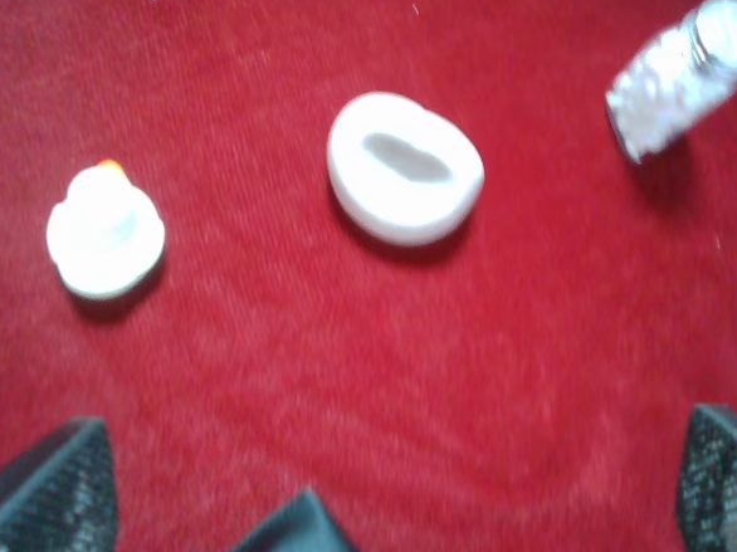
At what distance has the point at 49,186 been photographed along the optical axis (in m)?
0.338

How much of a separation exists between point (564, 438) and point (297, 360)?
12.3cm

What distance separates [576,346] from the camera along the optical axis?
1.145 ft

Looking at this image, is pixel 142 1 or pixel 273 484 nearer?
pixel 273 484

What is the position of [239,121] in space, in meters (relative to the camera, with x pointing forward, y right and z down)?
(0.359, -0.061, -0.073)

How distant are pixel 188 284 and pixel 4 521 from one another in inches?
9.88

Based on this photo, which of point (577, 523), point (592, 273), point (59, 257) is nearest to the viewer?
point (59, 257)

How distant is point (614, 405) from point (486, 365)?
0.061 m

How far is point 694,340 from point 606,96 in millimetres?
128

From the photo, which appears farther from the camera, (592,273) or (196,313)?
(592,273)

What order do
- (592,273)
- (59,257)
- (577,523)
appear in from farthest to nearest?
1. (592,273)
2. (577,523)
3. (59,257)

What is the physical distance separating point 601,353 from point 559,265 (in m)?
0.045

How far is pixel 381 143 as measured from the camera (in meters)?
0.328

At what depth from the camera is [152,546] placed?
0.307 metres

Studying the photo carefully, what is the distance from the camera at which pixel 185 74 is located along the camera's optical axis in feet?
1.184

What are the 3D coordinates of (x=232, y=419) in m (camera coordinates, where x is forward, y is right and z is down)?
(0.322, -0.058, 0.061)

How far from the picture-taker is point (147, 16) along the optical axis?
36.6 cm

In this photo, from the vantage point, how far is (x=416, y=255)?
0.350m

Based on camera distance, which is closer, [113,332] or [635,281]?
[113,332]

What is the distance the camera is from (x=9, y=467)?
3.91 inches

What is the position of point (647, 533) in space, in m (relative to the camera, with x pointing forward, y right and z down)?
(0.334, 0.122, 0.113)

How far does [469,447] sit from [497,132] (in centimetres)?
15.2

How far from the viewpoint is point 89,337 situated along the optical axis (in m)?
0.322
